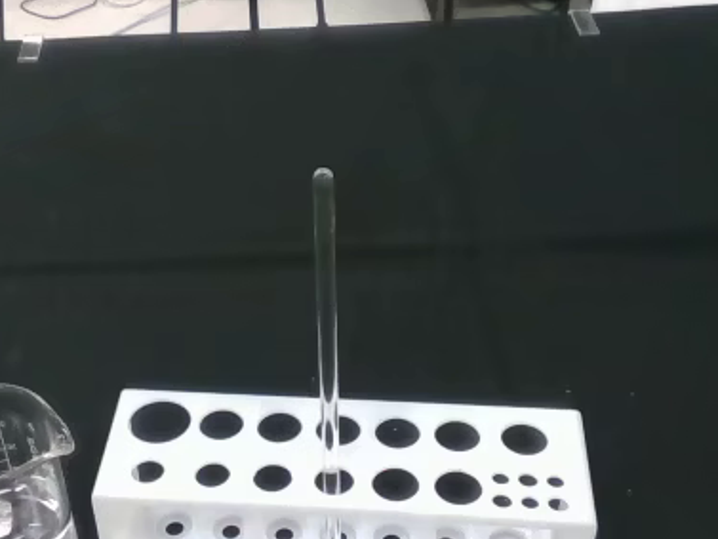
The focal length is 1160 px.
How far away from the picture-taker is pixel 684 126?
36.63 inches

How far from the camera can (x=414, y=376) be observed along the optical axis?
71.2 cm

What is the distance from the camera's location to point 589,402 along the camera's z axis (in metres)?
0.697

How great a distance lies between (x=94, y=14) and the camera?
8.217ft

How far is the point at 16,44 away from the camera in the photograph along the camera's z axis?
1.025 metres

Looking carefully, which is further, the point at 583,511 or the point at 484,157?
the point at 484,157

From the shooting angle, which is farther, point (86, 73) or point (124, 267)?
point (86, 73)

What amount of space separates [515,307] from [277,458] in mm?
267

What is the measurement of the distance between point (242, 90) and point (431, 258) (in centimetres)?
26.5

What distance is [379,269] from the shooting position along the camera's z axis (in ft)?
2.593

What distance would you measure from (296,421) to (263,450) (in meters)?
0.033

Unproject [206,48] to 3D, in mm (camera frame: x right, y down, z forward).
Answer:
(-134, -195, 1023)

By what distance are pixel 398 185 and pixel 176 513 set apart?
0.394m

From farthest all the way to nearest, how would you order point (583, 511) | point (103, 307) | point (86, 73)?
point (86, 73), point (103, 307), point (583, 511)

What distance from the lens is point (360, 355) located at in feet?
2.378

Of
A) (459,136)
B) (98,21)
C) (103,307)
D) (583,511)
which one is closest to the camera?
(583,511)

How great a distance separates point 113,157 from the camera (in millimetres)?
891

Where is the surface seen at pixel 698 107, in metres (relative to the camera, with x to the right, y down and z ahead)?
(0.267, -0.128, 0.953)

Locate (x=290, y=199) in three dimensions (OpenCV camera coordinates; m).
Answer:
(-0.050, -0.052, 0.852)

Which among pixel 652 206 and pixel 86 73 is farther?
pixel 86 73

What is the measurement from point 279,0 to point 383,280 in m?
1.913

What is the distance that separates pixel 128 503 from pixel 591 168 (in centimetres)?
49.0

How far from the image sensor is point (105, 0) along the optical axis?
255.1cm
